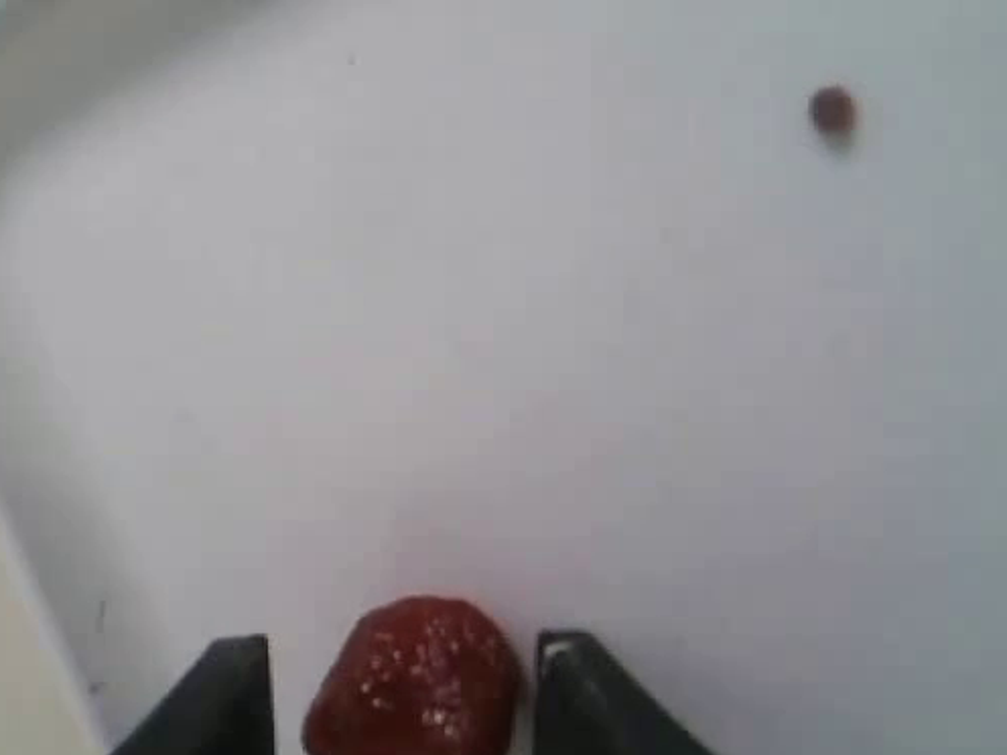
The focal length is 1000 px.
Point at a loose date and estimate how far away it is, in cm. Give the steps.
Location: (415, 697)
Endpoints: (337, 655), (506, 752)
Apparent size = √((506 − 337)² + (752 − 655)²) = 195 px
Real size ≈ 2.5 cm
Distance = focal length × real size / apparent size = 1000 × 2.5 / 195 = 12.8 cm
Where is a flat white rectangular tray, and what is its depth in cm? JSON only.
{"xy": [254, 305], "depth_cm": 13.0}
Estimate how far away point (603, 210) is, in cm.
10.5
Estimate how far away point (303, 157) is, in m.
0.12
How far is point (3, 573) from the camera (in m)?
0.18
